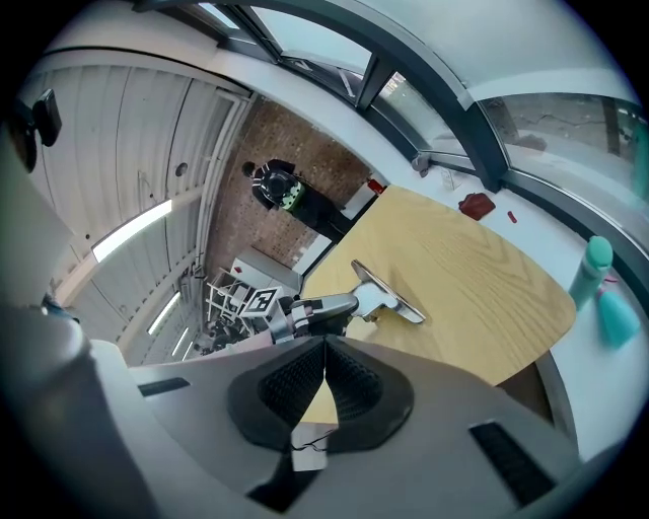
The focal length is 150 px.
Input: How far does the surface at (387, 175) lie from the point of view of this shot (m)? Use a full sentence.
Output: Relative to the camera, the surface at (387, 175) sits at a depth of 1.289 m.
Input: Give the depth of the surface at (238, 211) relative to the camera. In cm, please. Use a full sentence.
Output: The z-distance from the camera to the surface at (238, 211) is 284.1 cm.
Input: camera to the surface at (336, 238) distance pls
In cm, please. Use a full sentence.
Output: The distance from the camera to the surface at (336, 238) is 194.2 cm.
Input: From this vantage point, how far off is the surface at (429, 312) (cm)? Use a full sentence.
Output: Measured from the camera, the surface at (429, 312) is 19.0 cm away.
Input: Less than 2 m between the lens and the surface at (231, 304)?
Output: no
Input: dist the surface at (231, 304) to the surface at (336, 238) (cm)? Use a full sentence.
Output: Taking depth into account, the surface at (231, 304) and the surface at (336, 238) are 367.8 cm apart.
